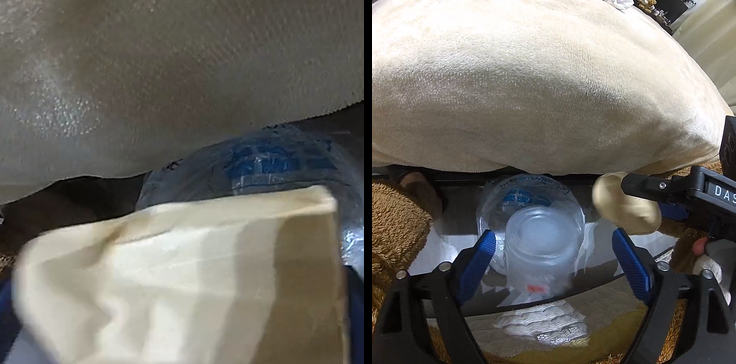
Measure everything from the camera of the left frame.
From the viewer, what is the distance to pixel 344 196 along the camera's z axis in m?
0.412

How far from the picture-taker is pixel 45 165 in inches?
7.39

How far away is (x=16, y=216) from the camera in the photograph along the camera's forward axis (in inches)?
17.15

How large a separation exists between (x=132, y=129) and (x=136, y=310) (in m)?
0.077

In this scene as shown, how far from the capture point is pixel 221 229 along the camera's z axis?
0.103 meters

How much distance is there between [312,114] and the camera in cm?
17.6

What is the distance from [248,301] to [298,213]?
0.025 metres

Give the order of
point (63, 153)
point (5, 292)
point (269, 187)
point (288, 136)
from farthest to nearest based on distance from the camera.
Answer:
point (269, 187) > point (288, 136) > point (63, 153) > point (5, 292)

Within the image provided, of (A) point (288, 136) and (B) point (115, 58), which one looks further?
(A) point (288, 136)

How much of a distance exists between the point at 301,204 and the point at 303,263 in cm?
1.5

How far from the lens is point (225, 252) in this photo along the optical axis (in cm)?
10.2

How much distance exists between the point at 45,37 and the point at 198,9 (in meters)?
0.039

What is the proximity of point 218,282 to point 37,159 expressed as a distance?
11.1cm

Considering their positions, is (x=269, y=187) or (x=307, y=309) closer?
(x=307, y=309)

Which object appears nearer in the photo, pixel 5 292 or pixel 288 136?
pixel 5 292

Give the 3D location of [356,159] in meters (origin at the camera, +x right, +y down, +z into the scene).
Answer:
(0.139, -0.017, 0.312)

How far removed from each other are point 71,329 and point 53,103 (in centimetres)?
7.0

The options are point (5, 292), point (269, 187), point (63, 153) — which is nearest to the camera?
point (5, 292)

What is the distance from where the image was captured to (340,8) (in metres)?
0.099

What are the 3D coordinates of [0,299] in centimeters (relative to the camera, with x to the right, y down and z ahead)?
(-4.3, 2.9, 9.1)

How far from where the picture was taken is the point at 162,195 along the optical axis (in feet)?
1.371

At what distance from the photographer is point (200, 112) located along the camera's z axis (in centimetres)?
15.3

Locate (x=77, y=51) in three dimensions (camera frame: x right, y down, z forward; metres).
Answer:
(-0.028, -0.034, 0.104)
